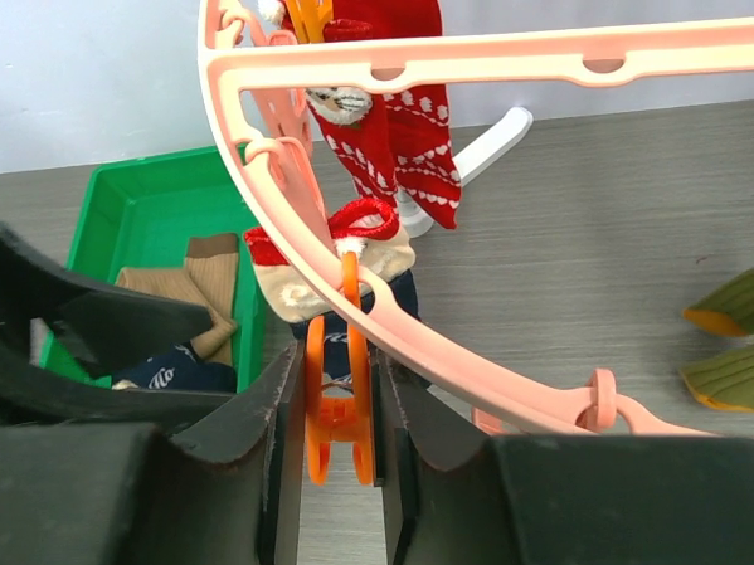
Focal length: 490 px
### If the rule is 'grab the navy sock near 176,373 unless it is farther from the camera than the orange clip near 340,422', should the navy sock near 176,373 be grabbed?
No

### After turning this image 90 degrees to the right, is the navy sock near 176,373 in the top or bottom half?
Top

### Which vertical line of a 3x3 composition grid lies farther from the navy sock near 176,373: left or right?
Right

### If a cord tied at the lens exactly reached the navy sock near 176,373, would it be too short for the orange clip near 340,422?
No

